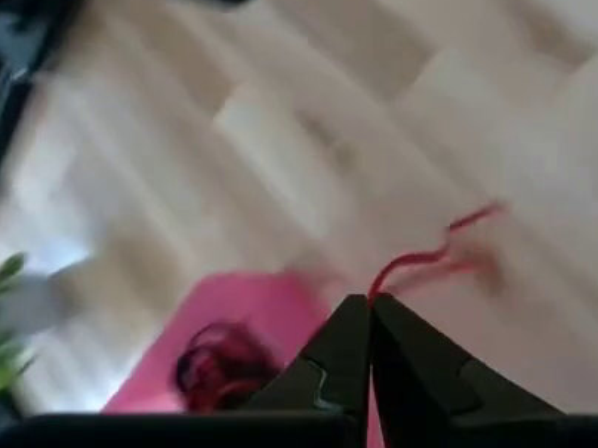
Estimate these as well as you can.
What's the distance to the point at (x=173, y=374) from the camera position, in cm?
34.8 cm
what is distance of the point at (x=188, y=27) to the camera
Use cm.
36.3 cm
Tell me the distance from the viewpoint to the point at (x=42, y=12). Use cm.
43.6 cm
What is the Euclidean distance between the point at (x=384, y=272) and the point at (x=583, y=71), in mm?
148 mm
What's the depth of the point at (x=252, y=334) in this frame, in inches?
13.1 in
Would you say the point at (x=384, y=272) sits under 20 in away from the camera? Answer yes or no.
yes
